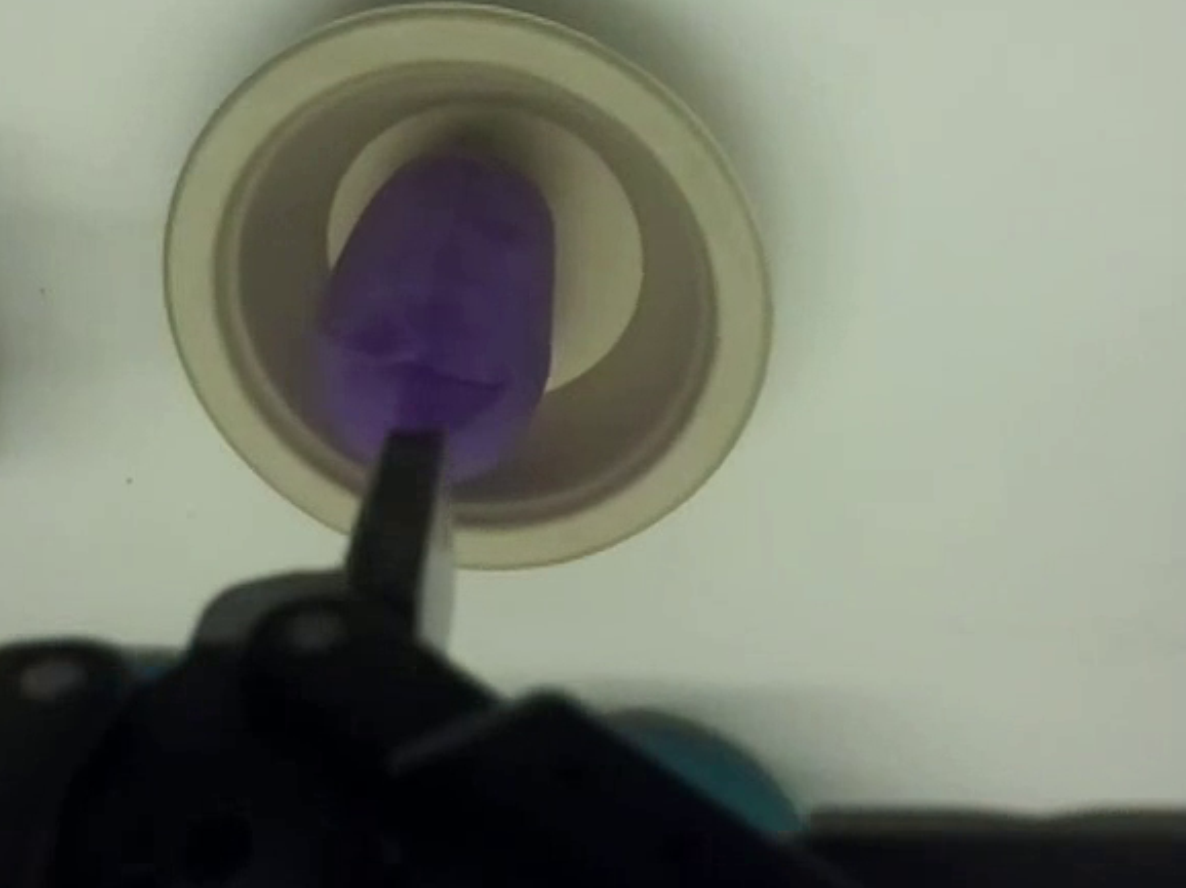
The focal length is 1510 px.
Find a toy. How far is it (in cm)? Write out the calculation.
Position in the image: (446, 302)
Edges: (320, 307), (553, 325)
Span in pixels = sqrt((553 - 320)^2 + (325 - 307)^2) = 234 px
Physical span ≈ 5.5 cm
Depth = focal length * physical span / span in pixels = 1510 * 5.5 / 234 = 35.5 cm
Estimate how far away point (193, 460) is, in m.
0.447
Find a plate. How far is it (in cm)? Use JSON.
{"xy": [747, 292], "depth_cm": 37.4}
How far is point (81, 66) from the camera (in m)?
0.399
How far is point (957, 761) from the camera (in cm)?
46.0
